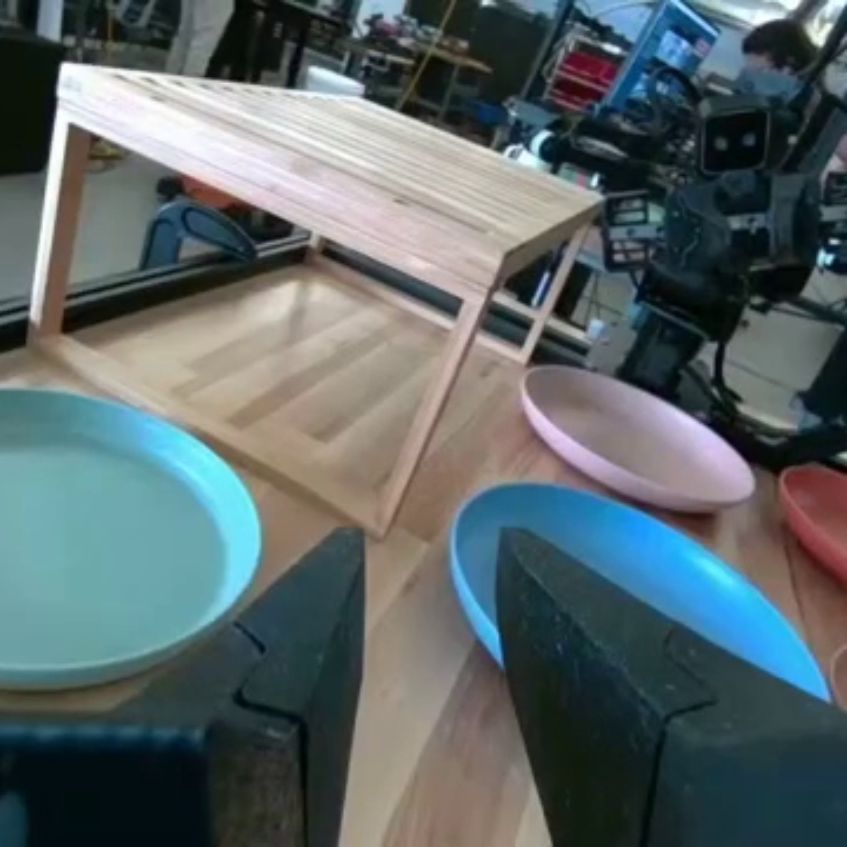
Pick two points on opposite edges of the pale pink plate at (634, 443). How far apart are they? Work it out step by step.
True size: about 19.0 cm
Opposite edges: (524, 388), (745, 499)
Size in pixels = sqrt((745 - 524)^2 + (499 - 388)^2) = 247 px
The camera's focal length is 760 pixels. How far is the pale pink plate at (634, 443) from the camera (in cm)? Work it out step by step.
Depth = focal length * true size / size in pixels = 760 * 19.0 / 247 = 58.5 cm
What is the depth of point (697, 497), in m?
0.545
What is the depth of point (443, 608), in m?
0.381
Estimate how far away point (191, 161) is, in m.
0.382
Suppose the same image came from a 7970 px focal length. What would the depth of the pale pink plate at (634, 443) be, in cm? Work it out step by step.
Depth = focal length * true size / size in pixels = 7970 * 19.0 / 247 = 613.1 cm
